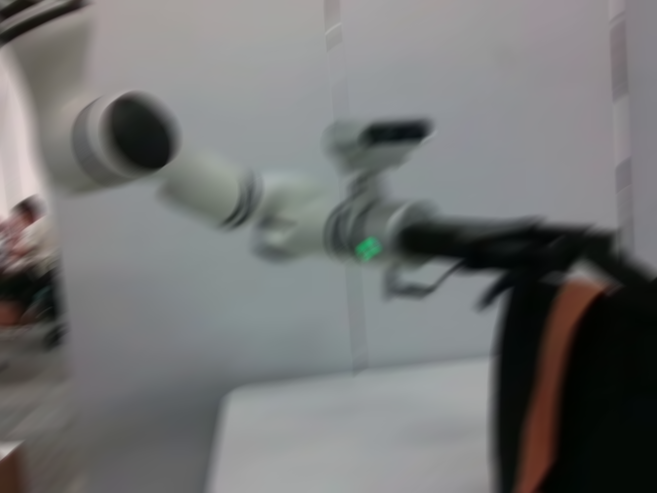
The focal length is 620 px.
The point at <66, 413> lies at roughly 290cm from the camera.
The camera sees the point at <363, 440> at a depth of 63cm.
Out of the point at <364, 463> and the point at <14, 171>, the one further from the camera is the point at <14, 171>.
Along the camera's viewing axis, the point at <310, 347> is 86cm out.
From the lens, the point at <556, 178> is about 88cm away.
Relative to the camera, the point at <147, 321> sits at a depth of 83cm.
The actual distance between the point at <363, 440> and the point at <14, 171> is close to 499cm.
